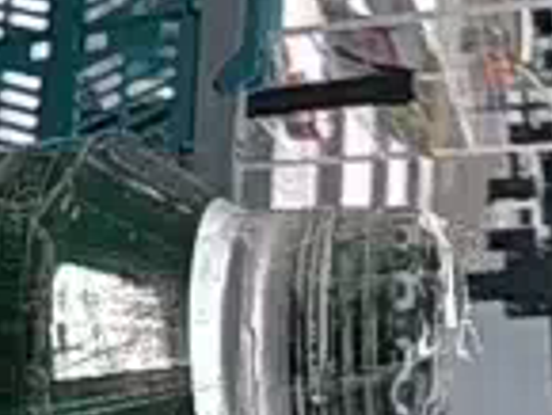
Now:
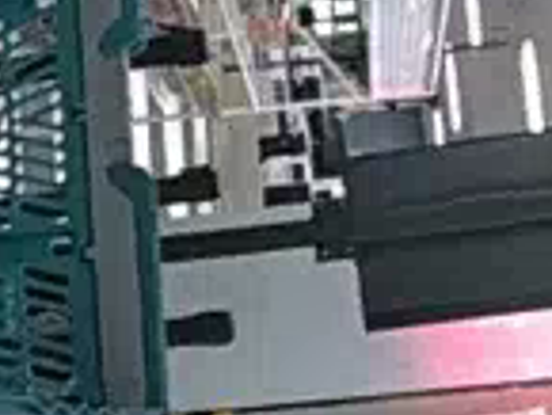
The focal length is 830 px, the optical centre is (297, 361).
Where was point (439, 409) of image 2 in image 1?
out of view
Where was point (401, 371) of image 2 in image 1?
out of view
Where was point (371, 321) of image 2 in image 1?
out of view
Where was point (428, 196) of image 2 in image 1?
out of view
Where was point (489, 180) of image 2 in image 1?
out of view
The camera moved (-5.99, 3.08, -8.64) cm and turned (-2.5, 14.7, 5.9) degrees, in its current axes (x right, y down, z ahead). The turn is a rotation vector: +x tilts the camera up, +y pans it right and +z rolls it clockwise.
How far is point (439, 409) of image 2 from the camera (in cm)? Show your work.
Match in image 1: out of view, so can't triangulate
Estimated depth ≈ 222.9 cm
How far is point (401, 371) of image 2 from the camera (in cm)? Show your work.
Match in image 1: out of view, so can't triangulate
Estimated depth ≈ 224.7 cm
